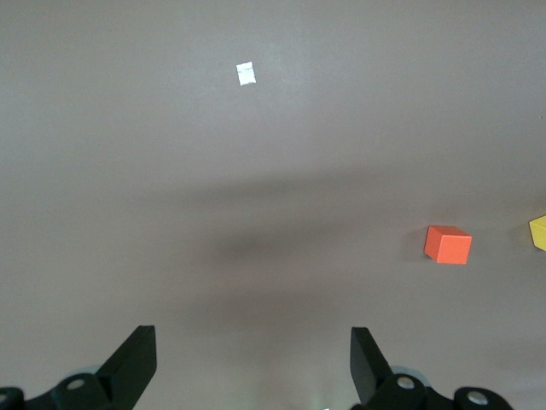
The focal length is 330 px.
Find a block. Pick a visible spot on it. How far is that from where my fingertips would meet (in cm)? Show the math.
Where the fingertips would meet: pixel (254, 333), depth: about 16.4 cm
Block: pixel (448, 243), depth: about 52.1 cm
Forward = object depth - fingertip depth = 52.1 - 16.4 = 35.7 cm
Right of the fingertips: about 28.4 cm
Down from the fingertips: about -0.7 cm
Distance = sqrt(forward^2 + right^2 + down^2) = sqrt(35.7^2 + 28.4^2 + (-0.7)^2) = 45.6 cm
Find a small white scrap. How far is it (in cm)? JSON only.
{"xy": [245, 70], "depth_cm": 49.3}
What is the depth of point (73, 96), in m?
0.495
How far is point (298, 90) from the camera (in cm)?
50.2
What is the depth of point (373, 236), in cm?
56.5
